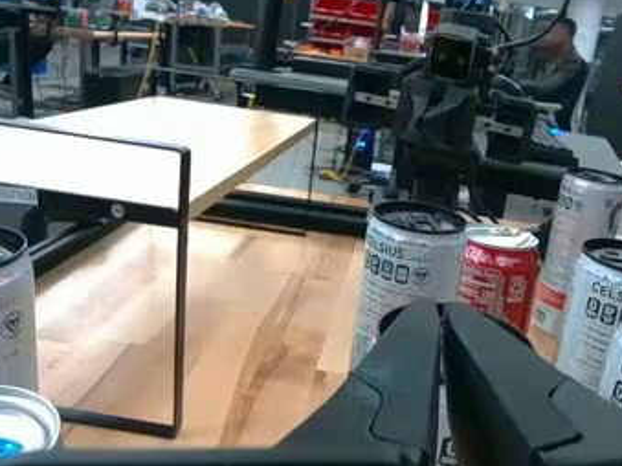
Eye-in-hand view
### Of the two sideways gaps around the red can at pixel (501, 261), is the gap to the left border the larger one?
Yes.

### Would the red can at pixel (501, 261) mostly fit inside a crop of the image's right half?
Yes.

